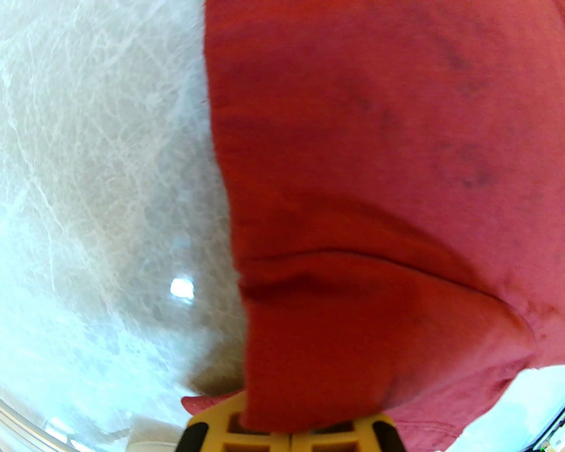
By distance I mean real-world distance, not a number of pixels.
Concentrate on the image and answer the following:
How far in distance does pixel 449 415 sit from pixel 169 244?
192 mm

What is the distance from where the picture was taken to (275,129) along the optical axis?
0.088 metres

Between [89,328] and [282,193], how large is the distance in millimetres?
99

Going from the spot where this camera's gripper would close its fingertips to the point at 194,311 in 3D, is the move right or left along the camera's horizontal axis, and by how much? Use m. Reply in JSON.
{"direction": "left", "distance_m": 0.027}

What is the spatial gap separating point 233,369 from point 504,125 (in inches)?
6.20

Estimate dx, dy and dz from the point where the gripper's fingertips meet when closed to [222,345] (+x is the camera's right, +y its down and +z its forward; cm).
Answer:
(-1.8, -0.3, 1.6)

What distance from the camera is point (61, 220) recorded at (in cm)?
8.8

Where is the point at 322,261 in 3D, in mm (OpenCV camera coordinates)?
(14, 9, 99)

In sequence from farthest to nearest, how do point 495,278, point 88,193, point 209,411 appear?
point 495,278, point 88,193, point 209,411

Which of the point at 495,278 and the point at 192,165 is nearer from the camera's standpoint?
the point at 192,165

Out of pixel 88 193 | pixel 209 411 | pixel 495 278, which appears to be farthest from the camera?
pixel 495 278

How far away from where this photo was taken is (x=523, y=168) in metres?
0.098

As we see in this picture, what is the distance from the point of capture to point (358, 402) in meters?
0.067

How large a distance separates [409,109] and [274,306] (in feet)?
0.269

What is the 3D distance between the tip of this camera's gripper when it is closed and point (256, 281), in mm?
31

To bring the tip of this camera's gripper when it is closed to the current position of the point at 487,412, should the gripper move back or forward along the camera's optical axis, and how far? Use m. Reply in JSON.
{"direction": "forward", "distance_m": 0.064}

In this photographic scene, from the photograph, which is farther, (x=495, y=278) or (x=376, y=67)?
(x=495, y=278)

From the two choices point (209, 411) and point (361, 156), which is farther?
point (361, 156)

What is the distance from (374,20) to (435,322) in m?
0.113

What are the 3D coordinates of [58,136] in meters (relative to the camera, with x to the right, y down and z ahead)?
(-0.083, -0.037, 0.079)

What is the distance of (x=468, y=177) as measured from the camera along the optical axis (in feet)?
0.322

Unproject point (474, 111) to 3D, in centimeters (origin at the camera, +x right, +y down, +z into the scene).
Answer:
(7.8, -5.0, 9.1)

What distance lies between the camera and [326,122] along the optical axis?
0.291ft

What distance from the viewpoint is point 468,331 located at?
0.333 ft

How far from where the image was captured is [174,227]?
9.4cm

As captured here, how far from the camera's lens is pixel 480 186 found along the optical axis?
100 millimetres
